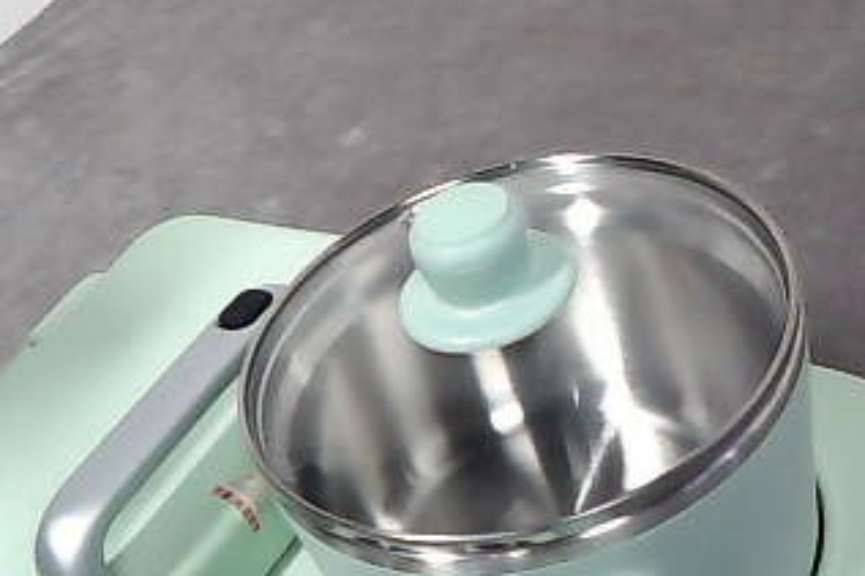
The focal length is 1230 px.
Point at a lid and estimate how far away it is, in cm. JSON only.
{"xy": [538, 356], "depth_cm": 32.8}
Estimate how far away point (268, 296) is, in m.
0.434
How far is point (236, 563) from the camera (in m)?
0.423
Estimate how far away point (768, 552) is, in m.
0.330
